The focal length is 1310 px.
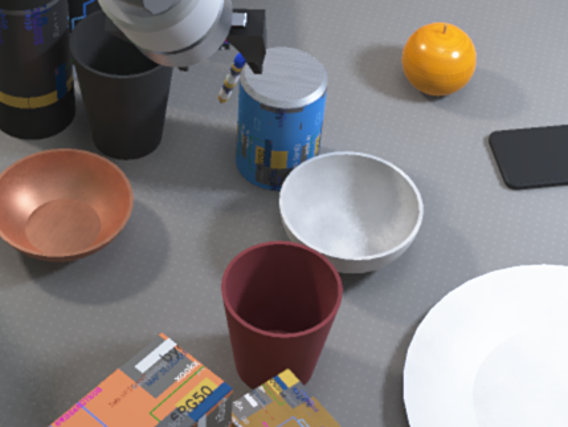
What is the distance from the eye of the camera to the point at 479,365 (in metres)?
1.043

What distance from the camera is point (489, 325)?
106.3 cm

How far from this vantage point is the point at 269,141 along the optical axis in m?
1.107

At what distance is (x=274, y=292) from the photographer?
102.6 cm

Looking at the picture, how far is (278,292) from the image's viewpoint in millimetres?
1026

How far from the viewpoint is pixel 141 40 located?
80.4cm

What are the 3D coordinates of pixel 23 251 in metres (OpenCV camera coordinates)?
(-0.208, 0.030, 1.050)

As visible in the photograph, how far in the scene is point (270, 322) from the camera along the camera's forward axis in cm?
104.7

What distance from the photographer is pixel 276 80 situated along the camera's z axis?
109.1cm

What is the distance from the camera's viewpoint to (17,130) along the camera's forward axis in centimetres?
117.2
